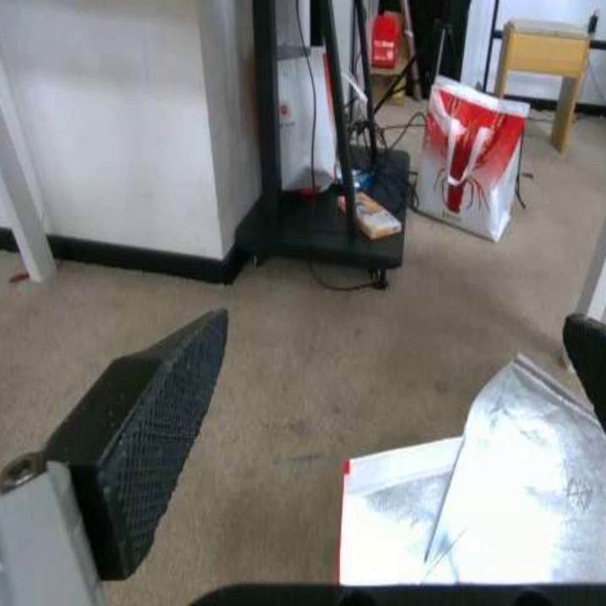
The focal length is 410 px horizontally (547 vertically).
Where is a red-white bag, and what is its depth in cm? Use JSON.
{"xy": [474, 129], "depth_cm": 116.4}
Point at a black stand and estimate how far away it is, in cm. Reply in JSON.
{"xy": [289, 224], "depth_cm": 106.1}
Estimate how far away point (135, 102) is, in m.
0.837
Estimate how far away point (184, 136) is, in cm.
85.7
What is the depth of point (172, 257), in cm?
97.5
